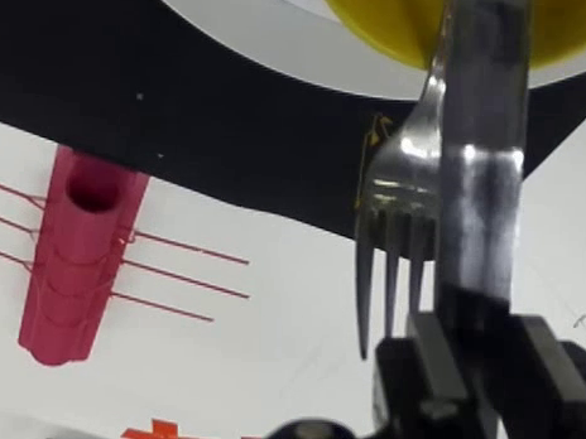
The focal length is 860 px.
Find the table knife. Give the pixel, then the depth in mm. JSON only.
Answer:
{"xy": [486, 102], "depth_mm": 159}

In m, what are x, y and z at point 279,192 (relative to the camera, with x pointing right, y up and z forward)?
(-0.006, 0.013, 0.414)

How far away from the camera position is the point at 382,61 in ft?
1.048

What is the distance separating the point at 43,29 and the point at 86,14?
0.81 inches

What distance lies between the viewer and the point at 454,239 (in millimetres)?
162

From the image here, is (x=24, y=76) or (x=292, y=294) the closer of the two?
(x=24, y=76)

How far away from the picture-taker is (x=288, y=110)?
374 mm

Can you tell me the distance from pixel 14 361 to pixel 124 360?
0.246ft

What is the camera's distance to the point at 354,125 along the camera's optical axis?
378 mm

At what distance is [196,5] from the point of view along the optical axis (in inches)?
12.10

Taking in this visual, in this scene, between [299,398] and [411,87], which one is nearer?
[411,87]

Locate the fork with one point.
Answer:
(406, 191)

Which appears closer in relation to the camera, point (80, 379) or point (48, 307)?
point (48, 307)

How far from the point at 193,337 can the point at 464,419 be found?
0.418m

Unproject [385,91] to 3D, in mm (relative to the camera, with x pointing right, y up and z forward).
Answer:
(35, 48, 330)

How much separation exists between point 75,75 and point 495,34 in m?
0.247

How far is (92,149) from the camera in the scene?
401 mm

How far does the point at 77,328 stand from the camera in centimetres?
49.2

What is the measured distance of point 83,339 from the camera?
52.5 centimetres
